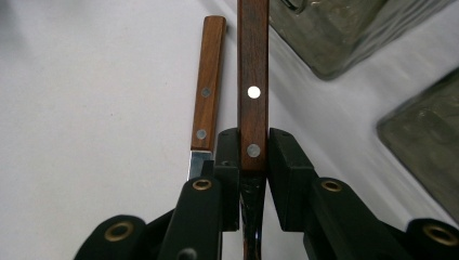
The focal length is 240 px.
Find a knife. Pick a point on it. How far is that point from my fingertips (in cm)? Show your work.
Where the fingertips would meet: pixel (247, 143), depth ~ 11.2 cm
Knife: pixel (214, 29), depth ~ 16.2 cm
Ahead = object depth - fingertip depth = 16.2 - 11.2 = 5.0 cm
Right of the fingertips ~ -1.9 cm
Down from the fingertips ~ -7.6 cm
Straight-line distance = sqrt(ahead**2 + right**2 + down**2) = sqrt(5.0**2 + (-1.9)**2 + (-7.6)**2) = 9.3 cm
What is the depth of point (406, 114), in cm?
11.2
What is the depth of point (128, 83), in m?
0.169
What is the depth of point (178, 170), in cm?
14.5
